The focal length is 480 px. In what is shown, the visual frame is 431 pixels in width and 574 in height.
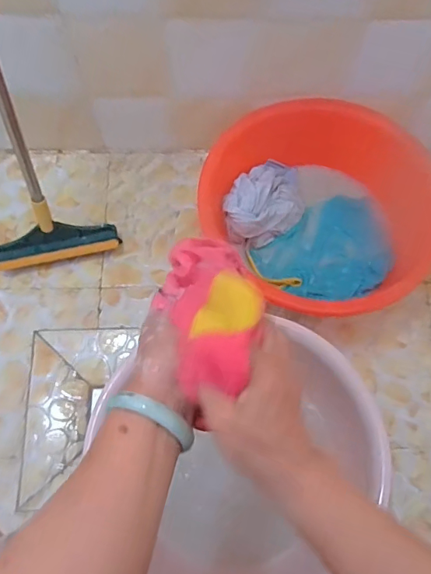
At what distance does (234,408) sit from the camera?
336mm

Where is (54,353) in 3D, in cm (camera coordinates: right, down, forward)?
(-28.1, 11.7, 83.1)

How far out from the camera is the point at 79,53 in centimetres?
81.4

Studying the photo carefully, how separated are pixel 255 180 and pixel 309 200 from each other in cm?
13.0

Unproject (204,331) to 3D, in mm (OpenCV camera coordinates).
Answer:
(-7, 32, 336)

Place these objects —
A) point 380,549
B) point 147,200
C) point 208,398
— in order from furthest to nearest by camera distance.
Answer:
1. point 147,200
2. point 208,398
3. point 380,549

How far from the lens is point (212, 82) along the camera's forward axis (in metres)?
0.867

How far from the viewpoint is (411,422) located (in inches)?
30.07

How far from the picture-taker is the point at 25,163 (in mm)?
739

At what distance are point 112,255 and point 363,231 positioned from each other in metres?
0.468

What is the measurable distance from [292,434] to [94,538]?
0.491 ft

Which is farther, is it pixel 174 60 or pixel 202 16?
pixel 174 60

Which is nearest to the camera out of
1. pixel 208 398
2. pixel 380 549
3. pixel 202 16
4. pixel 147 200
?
pixel 380 549

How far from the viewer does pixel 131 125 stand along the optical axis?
0.953 meters

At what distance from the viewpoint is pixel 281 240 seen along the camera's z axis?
2.873ft

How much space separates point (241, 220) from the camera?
0.829m

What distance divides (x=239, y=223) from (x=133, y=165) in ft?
0.950

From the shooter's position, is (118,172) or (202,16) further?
(118,172)

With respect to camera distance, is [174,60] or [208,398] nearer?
[208,398]

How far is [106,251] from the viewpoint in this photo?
0.897m

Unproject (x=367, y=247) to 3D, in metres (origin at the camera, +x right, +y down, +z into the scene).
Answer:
(0.275, -0.070, 0.863)

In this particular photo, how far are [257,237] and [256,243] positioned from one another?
1.3 cm

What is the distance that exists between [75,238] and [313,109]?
474 millimetres
